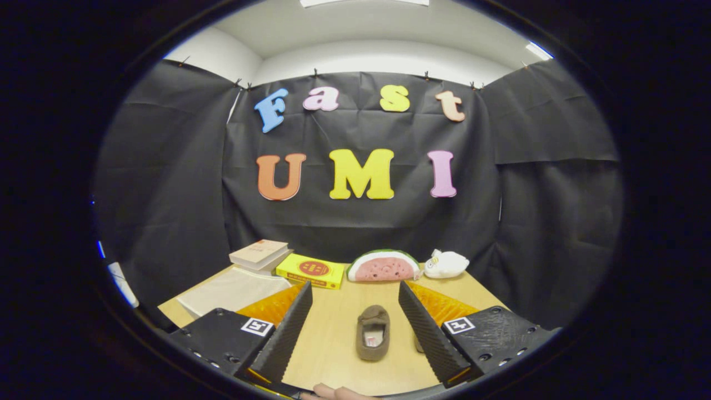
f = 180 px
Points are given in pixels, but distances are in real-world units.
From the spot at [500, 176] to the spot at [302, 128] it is one hundred thirty-three centimetres.
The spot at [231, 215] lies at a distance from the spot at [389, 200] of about one hundred three centimetres.
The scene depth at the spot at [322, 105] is ninety-eight centimetres.
